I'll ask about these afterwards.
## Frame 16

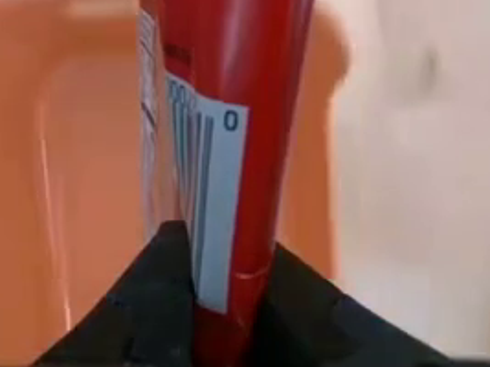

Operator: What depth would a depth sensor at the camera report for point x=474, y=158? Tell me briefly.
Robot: Roughly 0.372 m from the viewpoint.
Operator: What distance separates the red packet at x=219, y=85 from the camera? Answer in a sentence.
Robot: It's 0.068 m away.
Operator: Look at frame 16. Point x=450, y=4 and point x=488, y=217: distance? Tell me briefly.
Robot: Estimated: 0.126 m.
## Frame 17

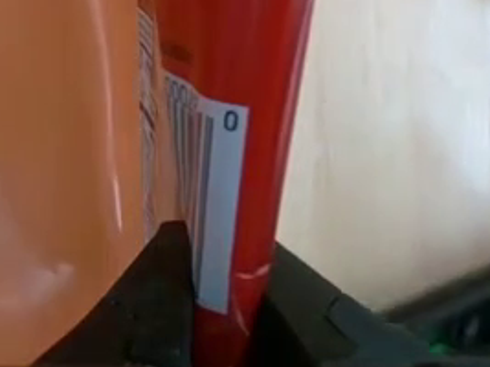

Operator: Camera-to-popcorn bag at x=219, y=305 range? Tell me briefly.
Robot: 0.076 m from the camera.
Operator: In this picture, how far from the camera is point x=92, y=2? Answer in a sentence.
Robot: I'd say 0.180 m.
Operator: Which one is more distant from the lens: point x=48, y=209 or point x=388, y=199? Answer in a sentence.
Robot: Point x=388, y=199 lies farther out.
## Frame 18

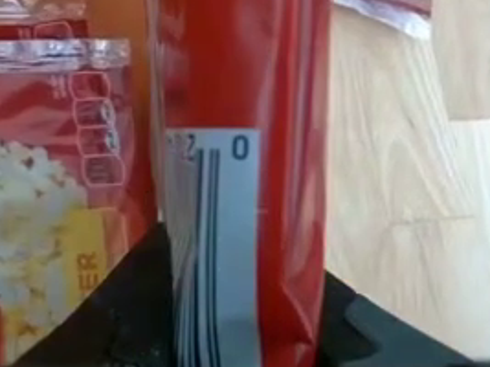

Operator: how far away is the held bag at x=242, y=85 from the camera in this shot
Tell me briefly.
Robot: Close to 0.059 m.
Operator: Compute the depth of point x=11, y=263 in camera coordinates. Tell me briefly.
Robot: Close to 0.163 m.
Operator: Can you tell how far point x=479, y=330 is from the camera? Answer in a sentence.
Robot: The depth is 0.283 m.
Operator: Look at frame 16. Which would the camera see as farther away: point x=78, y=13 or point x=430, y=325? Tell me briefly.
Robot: Point x=430, y=325, I'd say.
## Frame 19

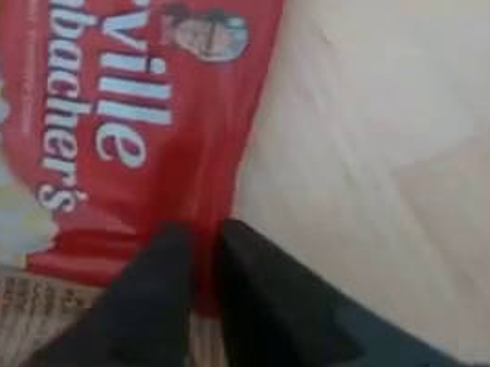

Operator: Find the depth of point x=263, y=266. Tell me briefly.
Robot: Estimated at 0.086 m.
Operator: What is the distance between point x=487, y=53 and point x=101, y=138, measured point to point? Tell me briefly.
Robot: ~0.072 m
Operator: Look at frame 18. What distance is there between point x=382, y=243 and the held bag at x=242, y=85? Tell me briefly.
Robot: Somewhere around 0.224 m.
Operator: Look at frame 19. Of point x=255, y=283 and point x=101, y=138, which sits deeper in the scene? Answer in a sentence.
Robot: Point x=101, y=138 lies farther out.
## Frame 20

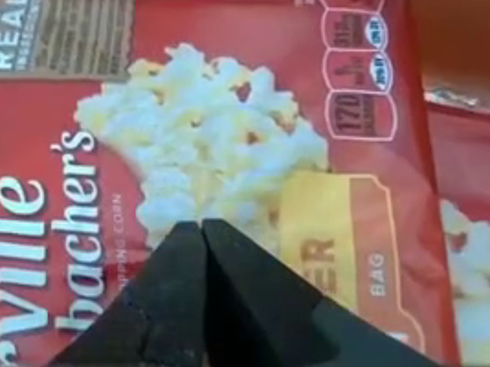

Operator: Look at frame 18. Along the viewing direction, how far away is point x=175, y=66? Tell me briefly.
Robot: About 0.062 m from the camera.
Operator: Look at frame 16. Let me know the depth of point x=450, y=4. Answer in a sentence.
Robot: Its depth is about 0.354 m.
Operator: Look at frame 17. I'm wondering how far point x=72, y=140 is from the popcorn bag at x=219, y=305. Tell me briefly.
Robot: Around 0.127 m, point to point.
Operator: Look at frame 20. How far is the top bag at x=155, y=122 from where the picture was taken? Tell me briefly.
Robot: Looks like 0.123 m.
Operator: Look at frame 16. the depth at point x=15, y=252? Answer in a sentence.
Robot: That's 0.323 m.
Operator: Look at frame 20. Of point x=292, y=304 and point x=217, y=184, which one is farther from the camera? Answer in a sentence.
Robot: Point x=217, y=184 is the more distant one.
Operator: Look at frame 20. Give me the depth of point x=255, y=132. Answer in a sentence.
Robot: That's 0.119 m.
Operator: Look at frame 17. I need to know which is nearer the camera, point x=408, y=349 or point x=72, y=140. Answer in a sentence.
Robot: That's point x=408, y=349.
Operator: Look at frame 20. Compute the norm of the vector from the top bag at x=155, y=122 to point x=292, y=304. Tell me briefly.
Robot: Best guess: 0.061 m.
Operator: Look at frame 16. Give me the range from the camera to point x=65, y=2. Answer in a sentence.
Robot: That's 0.264 m.
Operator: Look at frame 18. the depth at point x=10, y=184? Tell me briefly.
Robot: Roughly 0.169 m from the viewpoint.
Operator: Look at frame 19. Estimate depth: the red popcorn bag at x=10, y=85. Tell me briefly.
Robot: About 0.104 m.
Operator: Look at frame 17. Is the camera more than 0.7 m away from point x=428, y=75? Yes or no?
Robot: No.
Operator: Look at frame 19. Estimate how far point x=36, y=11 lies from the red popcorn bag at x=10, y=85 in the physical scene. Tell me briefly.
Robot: Approximately 0.015 m.
